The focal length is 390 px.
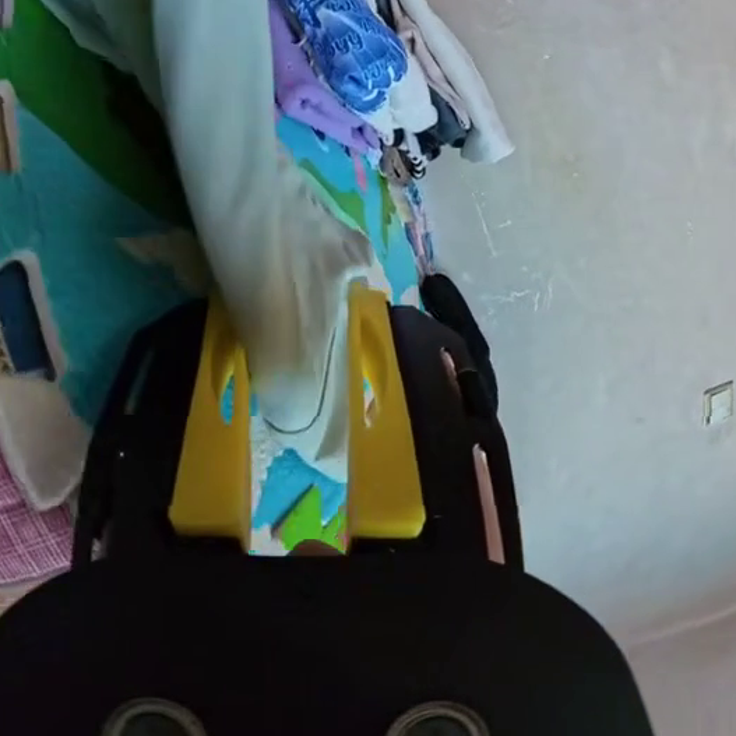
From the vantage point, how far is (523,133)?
1031 mm

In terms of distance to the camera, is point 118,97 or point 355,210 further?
point 355,210

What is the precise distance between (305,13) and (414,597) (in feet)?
1.601

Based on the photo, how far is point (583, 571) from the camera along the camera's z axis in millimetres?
1466

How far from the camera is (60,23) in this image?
0.121 metres

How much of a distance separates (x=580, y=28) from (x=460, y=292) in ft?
3.136

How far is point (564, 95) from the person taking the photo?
950 millimetres

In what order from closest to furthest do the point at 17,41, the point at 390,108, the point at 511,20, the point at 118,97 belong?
the point at 17,41
the point at 118,97
the point at 390,108
the point at 511,20

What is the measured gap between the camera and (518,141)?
103.8 centimetres

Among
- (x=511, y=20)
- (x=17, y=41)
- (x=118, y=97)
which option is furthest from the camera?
(x=511, y=20)

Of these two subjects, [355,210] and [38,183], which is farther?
[355,210]

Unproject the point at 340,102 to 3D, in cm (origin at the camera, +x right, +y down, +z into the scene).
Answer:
(-2.5, -33.4, 42.7)

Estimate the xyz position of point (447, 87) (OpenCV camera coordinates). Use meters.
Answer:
(0.186, -0.550, 0.664)

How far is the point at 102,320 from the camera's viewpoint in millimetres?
153

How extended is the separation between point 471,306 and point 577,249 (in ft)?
1.270

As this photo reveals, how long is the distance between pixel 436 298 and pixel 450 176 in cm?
52.4

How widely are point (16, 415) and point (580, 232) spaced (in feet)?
4.370

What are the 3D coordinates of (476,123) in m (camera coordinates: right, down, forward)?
(0.244, -0.482, 0.698)

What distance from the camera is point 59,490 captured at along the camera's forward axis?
0.127 m

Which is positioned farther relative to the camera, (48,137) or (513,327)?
(513,327)

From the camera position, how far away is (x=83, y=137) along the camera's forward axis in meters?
0.147

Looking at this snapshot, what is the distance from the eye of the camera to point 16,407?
117 millimetres

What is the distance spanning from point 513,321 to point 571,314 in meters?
0.193
